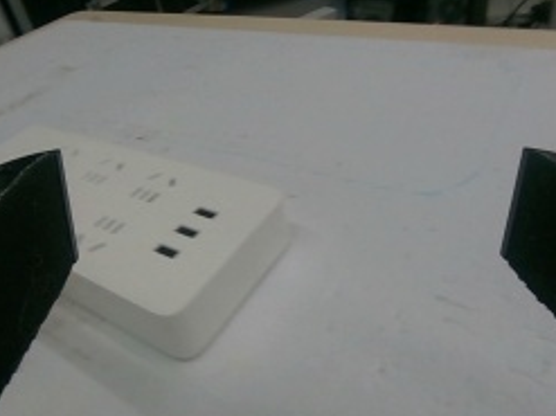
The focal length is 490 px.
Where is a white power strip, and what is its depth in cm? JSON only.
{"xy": [181, 228], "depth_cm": 22.7}
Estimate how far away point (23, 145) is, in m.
0.327
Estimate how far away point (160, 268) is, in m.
0.208
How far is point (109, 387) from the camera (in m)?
0.201
